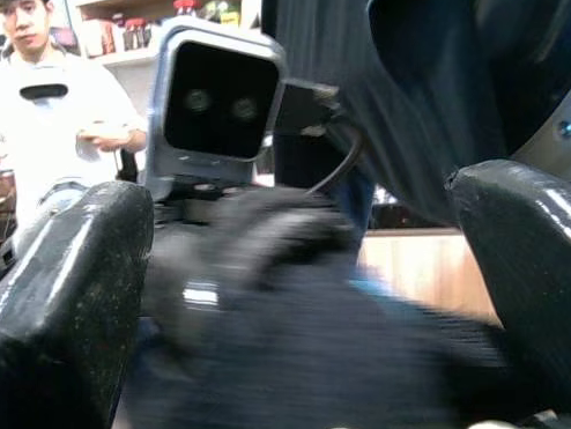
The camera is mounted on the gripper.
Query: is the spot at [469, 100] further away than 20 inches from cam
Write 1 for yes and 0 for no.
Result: 0
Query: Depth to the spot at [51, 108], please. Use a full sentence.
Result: The distance from the camera to the spot at [51, 108] is 49.4 inches.
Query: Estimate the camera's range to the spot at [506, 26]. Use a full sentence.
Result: Along the camera's viewing axis, the spot at [506, 26] is 10.0 inches out.
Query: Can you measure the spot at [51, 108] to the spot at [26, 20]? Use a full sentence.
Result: A straight line from the spot at [51, 108] to the spot at [26, 20] would be 9.7 inches long.
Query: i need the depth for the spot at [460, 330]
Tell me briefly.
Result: The scene depth at the spot at [460, 330] is 3.6 inches.
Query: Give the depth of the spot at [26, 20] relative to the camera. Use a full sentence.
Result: Measured from the camera, the spot at [26, 20] is 42.3 inches away.
